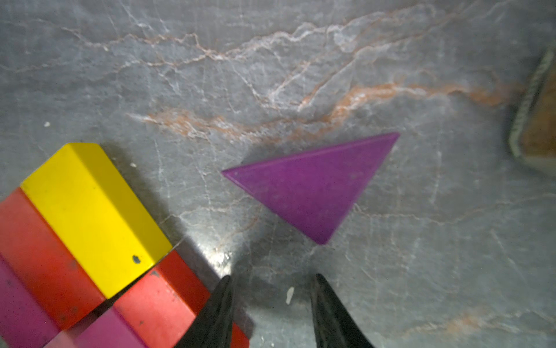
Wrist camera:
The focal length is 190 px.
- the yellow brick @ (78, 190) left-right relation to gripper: Left.
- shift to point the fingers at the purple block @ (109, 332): Left 8 cm; down 1 cm.
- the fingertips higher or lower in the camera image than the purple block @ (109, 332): Higher.
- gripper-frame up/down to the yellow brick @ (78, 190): Up 4 cm.
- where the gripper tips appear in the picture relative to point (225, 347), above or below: Above.
